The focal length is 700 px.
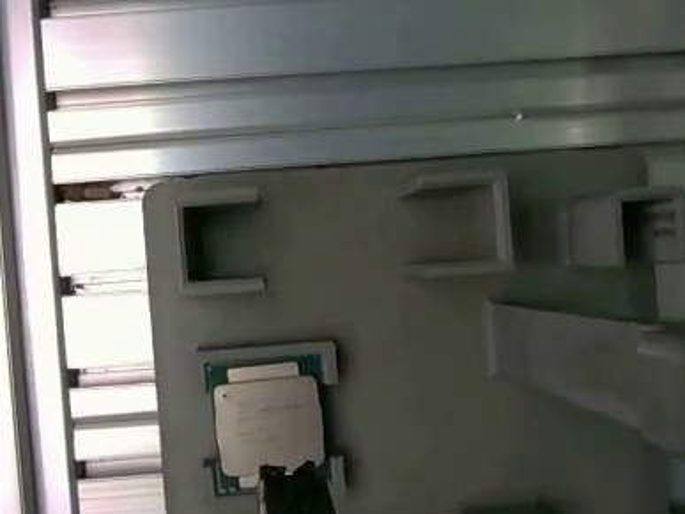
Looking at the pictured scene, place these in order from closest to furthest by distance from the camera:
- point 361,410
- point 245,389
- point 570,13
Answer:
1. point 245,389
2. point 361,410
3. point 570,13

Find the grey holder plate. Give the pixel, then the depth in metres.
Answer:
(397, 327), 0.301 metres

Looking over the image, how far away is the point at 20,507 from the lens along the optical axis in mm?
281

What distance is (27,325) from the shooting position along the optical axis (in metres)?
0.29

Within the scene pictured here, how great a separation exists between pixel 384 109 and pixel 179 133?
0.09m

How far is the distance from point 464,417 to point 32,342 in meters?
0.19

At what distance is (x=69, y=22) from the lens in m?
0.29

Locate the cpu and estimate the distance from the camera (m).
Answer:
[266, 424], 0.278 m

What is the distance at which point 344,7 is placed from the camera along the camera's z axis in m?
0.31

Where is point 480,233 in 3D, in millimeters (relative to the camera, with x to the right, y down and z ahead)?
(54, -9, 287)

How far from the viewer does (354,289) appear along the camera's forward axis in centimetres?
29.9

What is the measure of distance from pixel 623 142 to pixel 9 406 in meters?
0.29

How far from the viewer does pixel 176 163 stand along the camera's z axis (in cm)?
29.5

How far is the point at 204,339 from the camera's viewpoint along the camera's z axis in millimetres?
289

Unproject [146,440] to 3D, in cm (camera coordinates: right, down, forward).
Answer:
(-8.4, 7.9, 29.2)

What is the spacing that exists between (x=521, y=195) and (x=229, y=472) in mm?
169

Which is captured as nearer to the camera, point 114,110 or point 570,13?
point 114,110

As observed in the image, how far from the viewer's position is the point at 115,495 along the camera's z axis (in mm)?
290

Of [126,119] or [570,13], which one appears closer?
[126,119]
